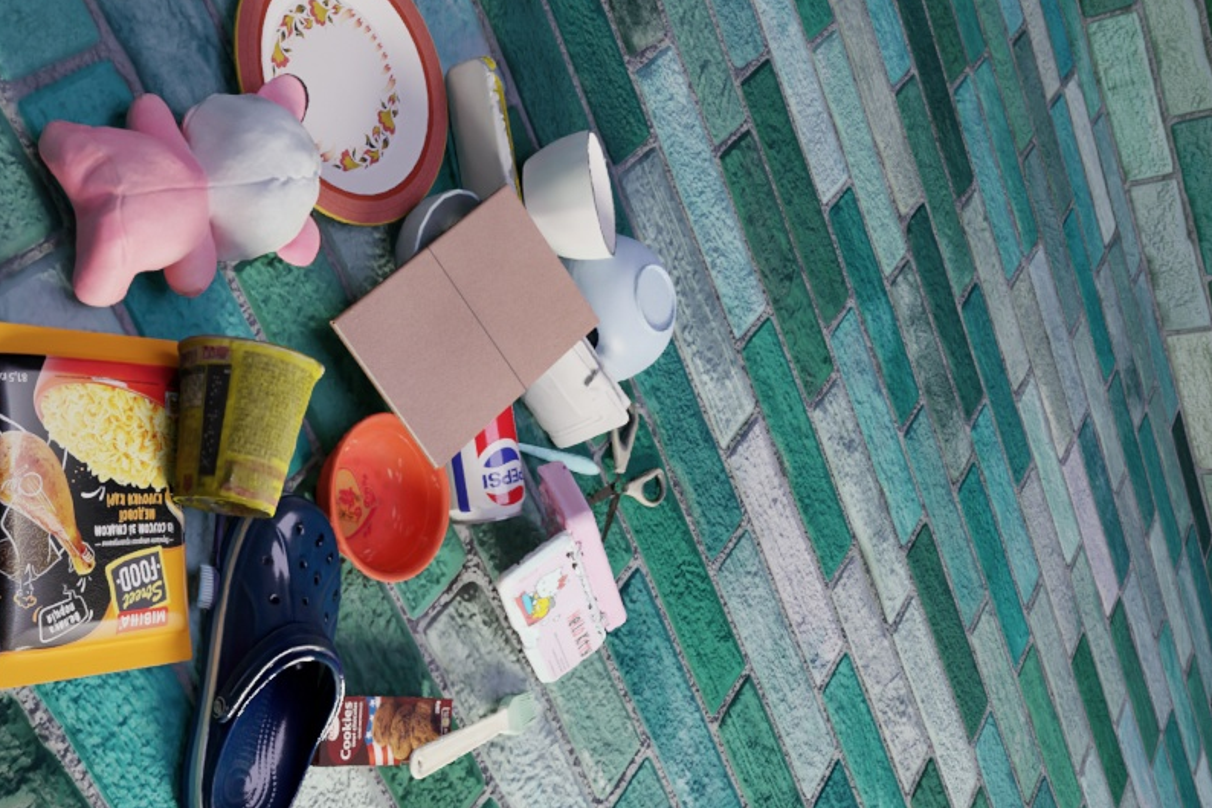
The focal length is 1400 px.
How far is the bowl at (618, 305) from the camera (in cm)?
134.2
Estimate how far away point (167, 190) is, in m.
0.917
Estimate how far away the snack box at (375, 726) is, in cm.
107.7
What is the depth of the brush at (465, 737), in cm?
114.4
